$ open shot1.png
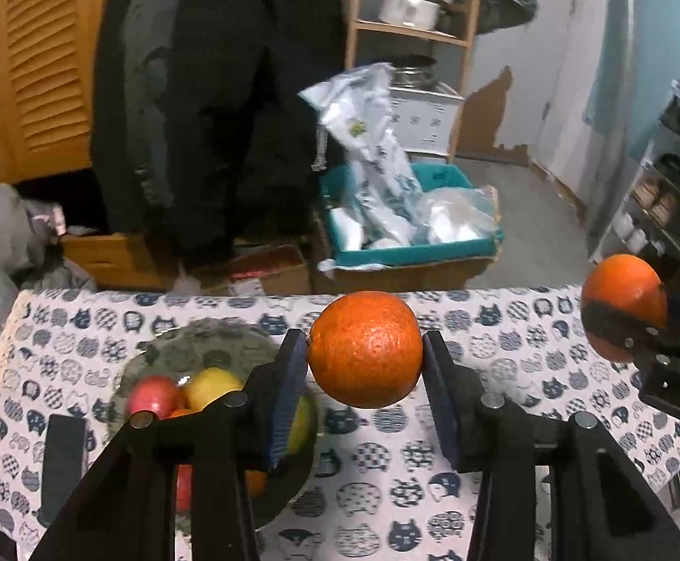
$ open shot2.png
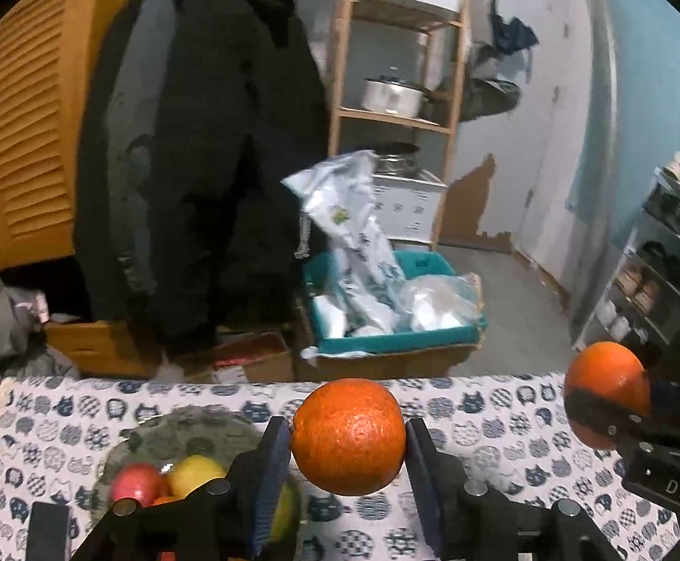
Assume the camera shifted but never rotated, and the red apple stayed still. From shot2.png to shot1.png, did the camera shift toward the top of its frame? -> No.
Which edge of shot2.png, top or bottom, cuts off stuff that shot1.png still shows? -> Bottom.
